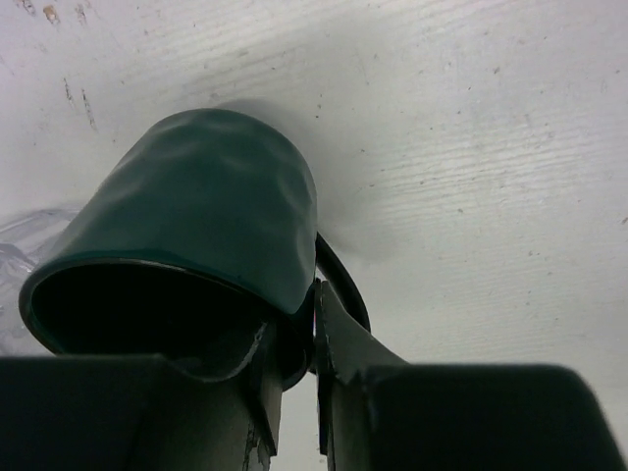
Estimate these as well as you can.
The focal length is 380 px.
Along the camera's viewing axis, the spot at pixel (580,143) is 17 centimetres out.
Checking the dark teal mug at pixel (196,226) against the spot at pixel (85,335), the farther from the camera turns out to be the spot at pixel (85,335).
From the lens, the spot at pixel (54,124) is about 19 centimetres away.
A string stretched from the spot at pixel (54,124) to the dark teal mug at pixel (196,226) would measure 14 centimetres.
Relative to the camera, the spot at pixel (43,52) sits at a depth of 18 centimetres.
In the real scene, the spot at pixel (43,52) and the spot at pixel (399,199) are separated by 18 centimetres, point to point.
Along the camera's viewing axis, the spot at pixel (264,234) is 11 centimetres out.
